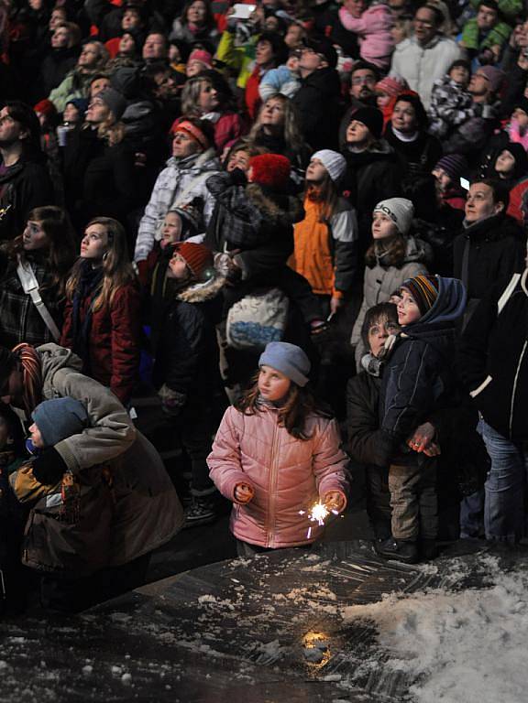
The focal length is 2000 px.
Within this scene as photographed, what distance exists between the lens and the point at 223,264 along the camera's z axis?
13.0 meters

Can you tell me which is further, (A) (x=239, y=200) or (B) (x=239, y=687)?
(A) (x=239, y=200)

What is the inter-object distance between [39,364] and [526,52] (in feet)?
30.3

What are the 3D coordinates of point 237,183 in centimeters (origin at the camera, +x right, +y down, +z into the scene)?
(-19, -120, 1422)

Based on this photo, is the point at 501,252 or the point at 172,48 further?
the point at 172,48

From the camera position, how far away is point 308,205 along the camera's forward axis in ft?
50.3

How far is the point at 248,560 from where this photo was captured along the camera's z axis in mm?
9589

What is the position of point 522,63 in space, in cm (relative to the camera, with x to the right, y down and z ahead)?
(234, -261, 1807)

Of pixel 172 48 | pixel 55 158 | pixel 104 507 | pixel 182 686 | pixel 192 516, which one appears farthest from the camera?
pixel 172 48

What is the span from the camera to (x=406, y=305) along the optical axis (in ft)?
34.5

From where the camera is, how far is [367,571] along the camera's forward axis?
9.43 m

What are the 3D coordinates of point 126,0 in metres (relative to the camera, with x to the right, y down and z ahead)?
(-1.68, -4.27, 24.24)

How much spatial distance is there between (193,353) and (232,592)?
13.4 ft

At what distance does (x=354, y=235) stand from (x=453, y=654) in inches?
300

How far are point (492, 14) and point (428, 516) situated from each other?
37.7 ft

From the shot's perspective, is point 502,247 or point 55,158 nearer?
point 502,247

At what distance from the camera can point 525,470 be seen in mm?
10996

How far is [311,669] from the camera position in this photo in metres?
7.64

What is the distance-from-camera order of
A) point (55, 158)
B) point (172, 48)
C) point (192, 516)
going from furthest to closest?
point (172, 48) → point (55, 158) → point (192, 516)

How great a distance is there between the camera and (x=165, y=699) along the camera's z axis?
22.9ft

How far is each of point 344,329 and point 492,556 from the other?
19.3 ft

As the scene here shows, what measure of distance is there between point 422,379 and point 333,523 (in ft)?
8.93

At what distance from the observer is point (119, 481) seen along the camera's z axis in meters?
9.59
